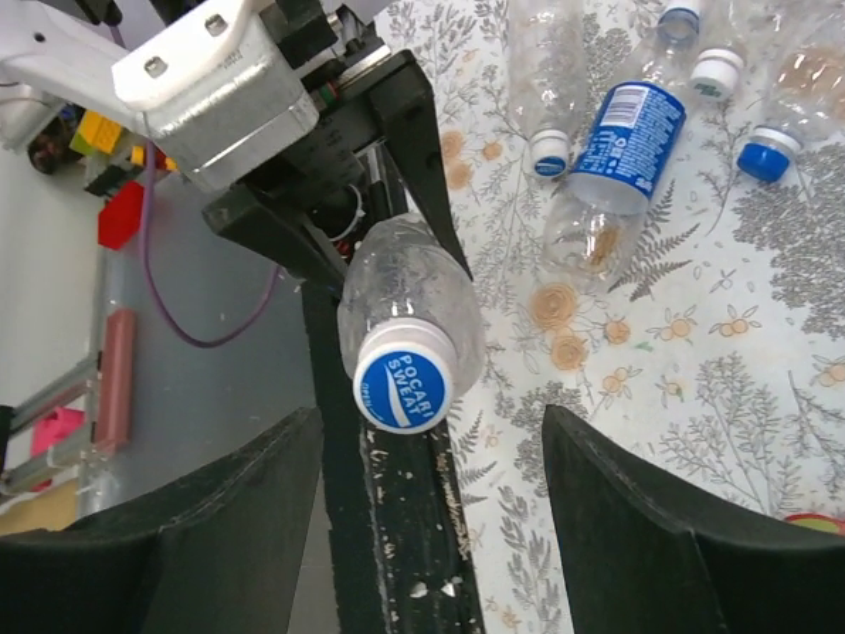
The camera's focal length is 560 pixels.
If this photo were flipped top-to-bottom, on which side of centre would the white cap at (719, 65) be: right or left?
Right.
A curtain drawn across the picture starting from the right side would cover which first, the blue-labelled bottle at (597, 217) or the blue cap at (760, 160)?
The blue cap.
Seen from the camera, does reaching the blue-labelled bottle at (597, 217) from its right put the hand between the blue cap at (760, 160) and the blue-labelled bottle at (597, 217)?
Yes.
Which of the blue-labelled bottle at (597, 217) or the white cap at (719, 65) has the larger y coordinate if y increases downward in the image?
The blue-labelled bottle.
